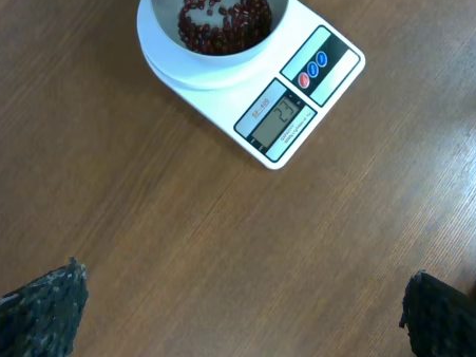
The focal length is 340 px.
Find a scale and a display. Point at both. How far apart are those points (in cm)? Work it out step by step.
Scale: at (267, 97), depth ≈ 34.1 cm
Display: at (284, 112), depth ≈ 34.2 cm
Gap in the image plane ≈ 2.2 cm
Depth gap = 34.2 − 34.1 = 0.1 cm
Straight-line distance = √(gap in the image plane² + depth gap²) = √(2.2² + 0.1²) = 2.2 cm
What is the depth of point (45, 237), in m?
0.351
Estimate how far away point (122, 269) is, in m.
0.343
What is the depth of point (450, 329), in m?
0.079
